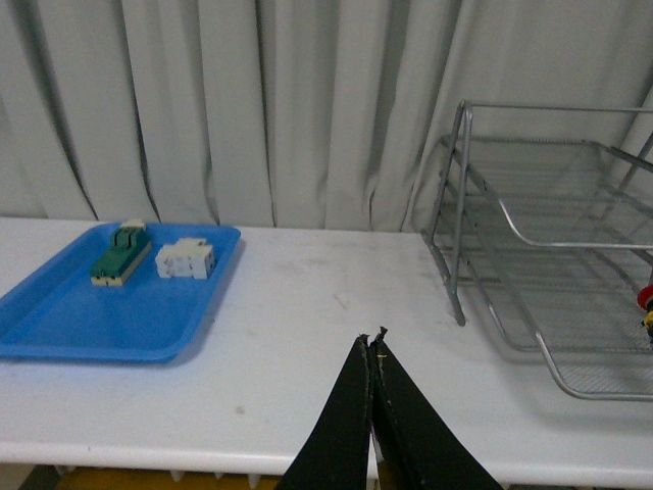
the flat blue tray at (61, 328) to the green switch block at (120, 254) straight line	0.140 metres
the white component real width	0.084 metres
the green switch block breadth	0.055 metres
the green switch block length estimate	0.121 metres
